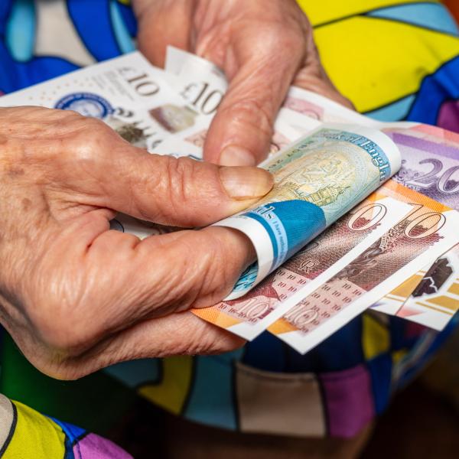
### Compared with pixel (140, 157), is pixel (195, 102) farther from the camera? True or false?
True

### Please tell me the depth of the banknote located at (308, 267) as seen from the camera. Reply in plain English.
30.1 cm or so.

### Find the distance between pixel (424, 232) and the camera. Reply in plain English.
30.6 cm.

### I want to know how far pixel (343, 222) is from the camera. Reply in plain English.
Estimated at 31.5 cm.

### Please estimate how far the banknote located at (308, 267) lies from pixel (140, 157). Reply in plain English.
Approximately 6.4 cm.

